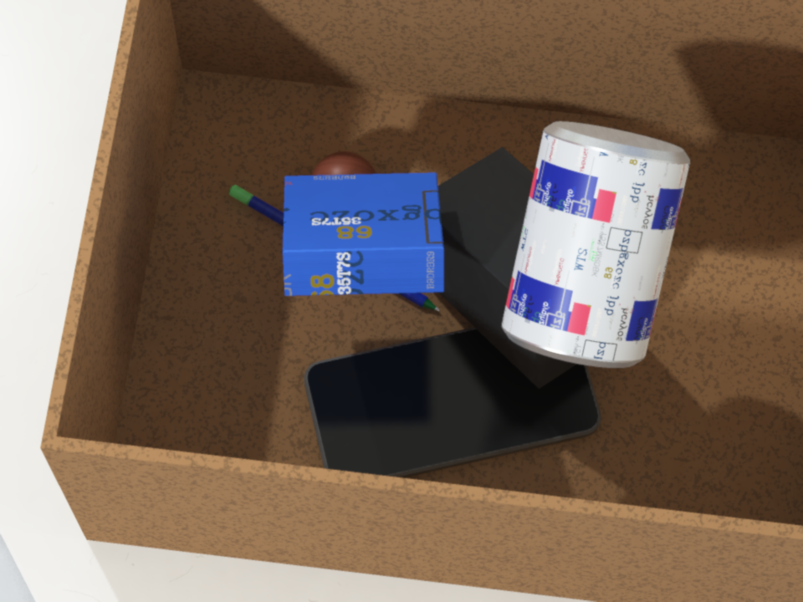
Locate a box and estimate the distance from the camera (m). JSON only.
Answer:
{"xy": [362, 234], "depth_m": 1.039}

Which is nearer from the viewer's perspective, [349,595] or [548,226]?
[548,226]

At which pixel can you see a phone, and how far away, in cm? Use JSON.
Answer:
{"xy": [440, 406], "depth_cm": 113.6}

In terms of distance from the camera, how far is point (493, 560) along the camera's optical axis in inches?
41.44

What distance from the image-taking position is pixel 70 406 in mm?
988

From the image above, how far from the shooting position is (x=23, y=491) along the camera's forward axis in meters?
1.13

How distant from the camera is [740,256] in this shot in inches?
46.52

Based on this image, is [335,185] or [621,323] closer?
[621,323]

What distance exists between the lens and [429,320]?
116.4 cm

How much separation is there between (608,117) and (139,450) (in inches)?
15.68

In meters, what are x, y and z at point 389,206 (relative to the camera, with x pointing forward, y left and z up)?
(1.062, 0.006, 0.050)

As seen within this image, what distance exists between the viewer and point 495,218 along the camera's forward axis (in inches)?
43.31

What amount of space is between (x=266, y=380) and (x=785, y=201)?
0.32m

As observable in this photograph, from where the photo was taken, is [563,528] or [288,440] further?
[288,440]

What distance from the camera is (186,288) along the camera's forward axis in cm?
116.9

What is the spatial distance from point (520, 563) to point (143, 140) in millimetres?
308

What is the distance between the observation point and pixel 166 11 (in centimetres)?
113.9

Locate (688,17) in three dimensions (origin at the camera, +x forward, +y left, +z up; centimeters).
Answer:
(109.3, -15.5, 15.3)

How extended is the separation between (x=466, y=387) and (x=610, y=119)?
194 millimetres
